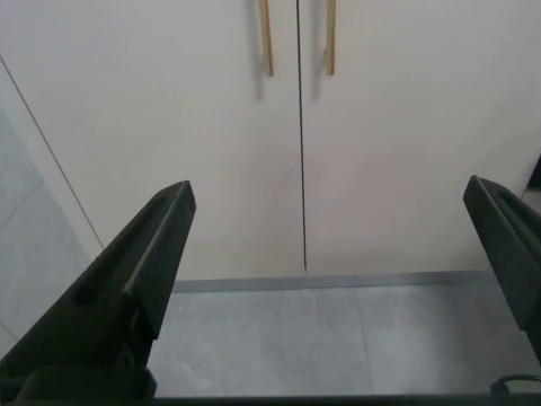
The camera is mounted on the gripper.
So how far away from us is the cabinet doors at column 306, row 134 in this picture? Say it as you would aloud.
Fifty-four centimetres.
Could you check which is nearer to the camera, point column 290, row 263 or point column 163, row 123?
Point column 163, row 123.
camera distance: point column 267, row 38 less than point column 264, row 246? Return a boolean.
True
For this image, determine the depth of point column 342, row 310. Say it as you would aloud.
Eighty centimetres.
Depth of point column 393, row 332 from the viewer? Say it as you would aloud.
Seventy-five centimetres.
